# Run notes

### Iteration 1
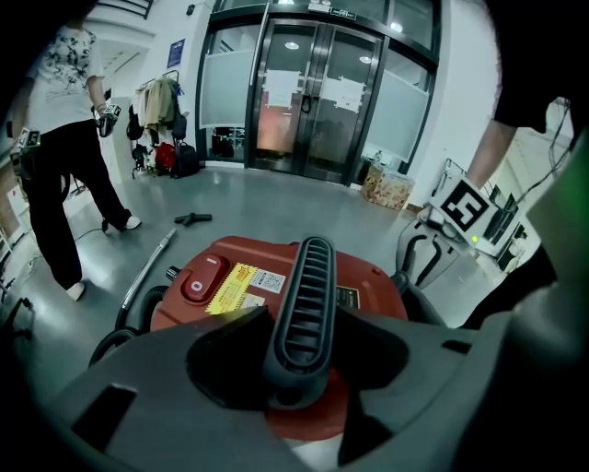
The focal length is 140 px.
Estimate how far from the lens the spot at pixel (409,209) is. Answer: 198 centimetres
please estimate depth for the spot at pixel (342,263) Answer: 16 centimetres
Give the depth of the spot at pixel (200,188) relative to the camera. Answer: 127 centimetres

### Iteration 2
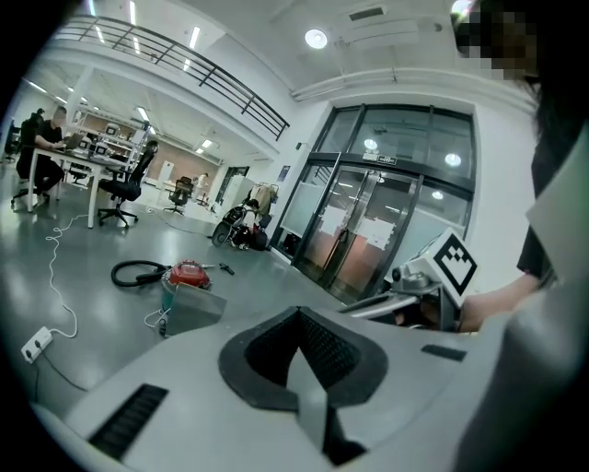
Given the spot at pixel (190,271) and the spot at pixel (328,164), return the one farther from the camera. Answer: The spot at pixel (328,164)
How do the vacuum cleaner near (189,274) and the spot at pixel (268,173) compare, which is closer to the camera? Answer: The vacuum cleaner near (189,274)
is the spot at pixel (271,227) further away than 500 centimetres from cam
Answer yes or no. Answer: No
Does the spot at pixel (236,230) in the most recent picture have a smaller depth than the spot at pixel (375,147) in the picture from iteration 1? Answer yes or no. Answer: No
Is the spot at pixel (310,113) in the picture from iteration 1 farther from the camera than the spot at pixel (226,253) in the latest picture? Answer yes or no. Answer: No
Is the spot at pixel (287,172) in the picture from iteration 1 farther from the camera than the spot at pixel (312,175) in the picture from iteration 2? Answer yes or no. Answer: No
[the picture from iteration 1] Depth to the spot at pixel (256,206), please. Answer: 113 centimetres
